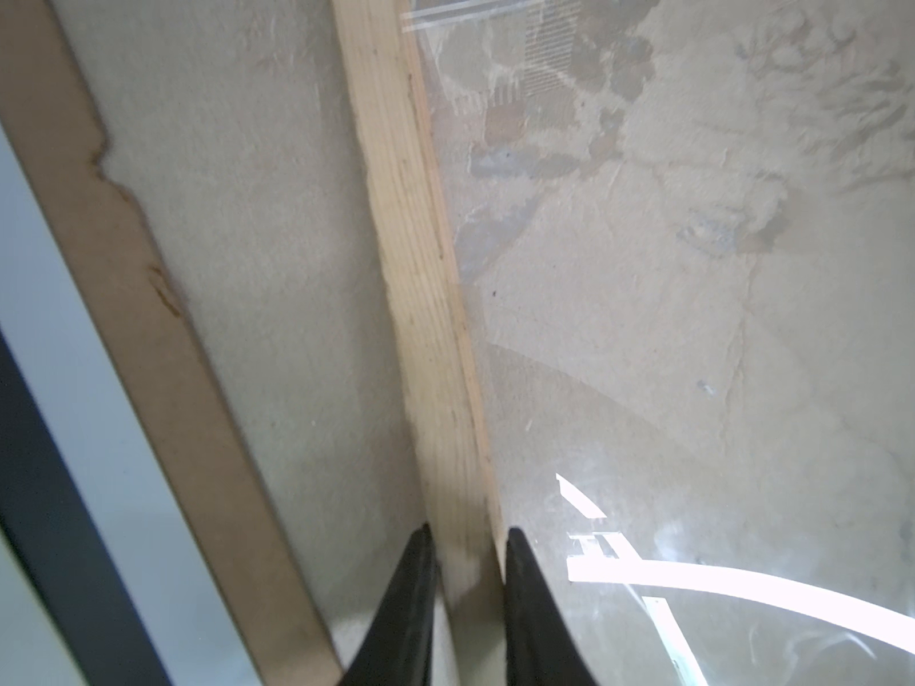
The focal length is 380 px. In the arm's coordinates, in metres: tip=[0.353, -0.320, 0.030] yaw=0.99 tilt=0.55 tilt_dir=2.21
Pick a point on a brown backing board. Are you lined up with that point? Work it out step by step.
Brown backing board: pixel (15, 41)
Spot straight below the gripper: (464, 553)
Error right in the picture ≈ -0.100 m
Error up in the picture ≈ 0.111 m
Picture right, in the arm's axes = (cos(yaw), sin(yaw)) = (cos(0.99), sin(0.99)) = (0.549, 0.836)
Picture up, in the arm's axes = (-sin(yaw), cos(yaw)) = (-0.836, 0.549)
Move = error right × picture right + error up × picture up = -0.100 × (0.549, 0.836) + 0.111 × (-0.836, 0.549) = (-0.148, -0.023) m
Target = tip + move = (0.353, -0.320) + (-0.148, -0.023) = (0.205, -0.343) m
Distance to move = √((-0.148)² + (-0.023)²) = 0.150 m
Lined up (within 0.02 m)? 0.150 ≥ 0.02, so no
